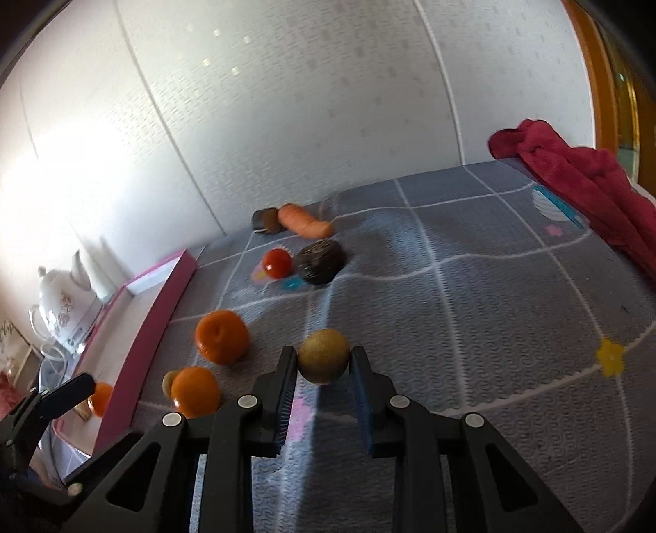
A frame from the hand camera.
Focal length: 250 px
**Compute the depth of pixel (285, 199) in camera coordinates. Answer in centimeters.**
35.5 centimeters

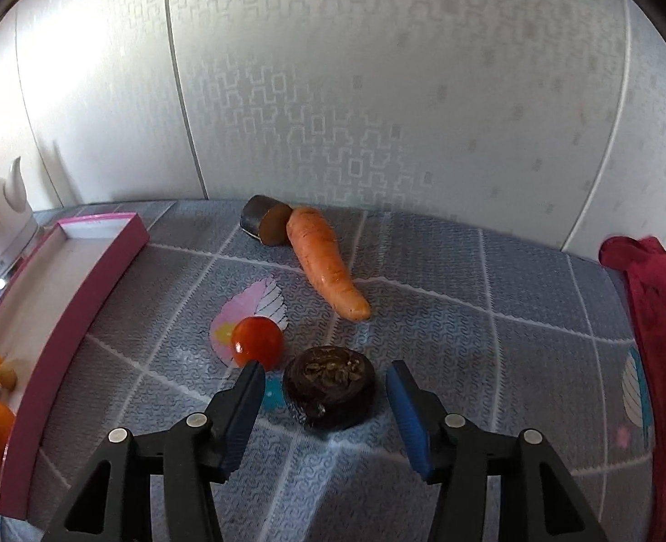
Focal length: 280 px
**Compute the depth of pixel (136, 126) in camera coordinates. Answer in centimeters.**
22.2 centimeters

